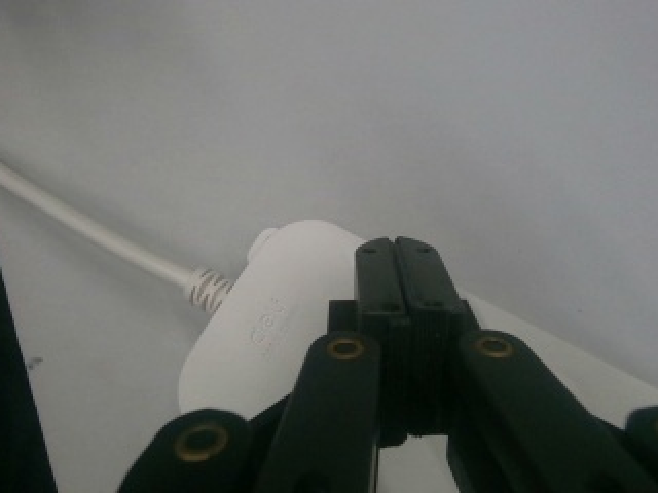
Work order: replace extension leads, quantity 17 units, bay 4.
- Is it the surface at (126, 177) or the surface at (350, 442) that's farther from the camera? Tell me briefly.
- It's the surface at (126, 177).
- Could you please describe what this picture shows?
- A closed black gripper is positioned over a white device with rounded corners and a cord, which rests on a pale, plain surface.
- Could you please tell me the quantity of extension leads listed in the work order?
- 17 units
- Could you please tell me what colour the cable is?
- White
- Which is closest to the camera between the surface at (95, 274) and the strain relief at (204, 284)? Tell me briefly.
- The strain relief at (204, 284) is closest.
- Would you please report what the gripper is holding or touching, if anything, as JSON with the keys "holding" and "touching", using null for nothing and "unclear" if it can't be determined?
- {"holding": null, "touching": "unclear"}
